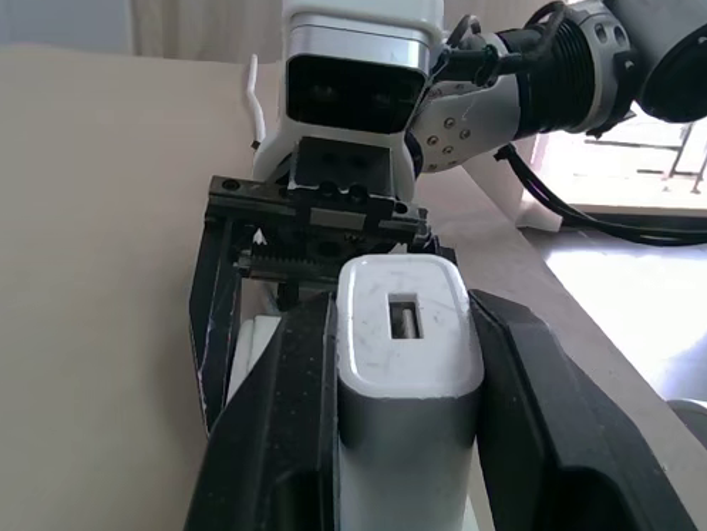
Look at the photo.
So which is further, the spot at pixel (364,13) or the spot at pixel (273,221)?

the spot at pixel (273,221)

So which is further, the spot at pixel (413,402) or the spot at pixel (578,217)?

the spot at pixel (578,217)

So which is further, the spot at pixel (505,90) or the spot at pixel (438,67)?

the spot at pixel (505,90)

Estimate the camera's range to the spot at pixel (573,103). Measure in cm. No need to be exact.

27 cm

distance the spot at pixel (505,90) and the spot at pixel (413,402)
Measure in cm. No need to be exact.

22 cm

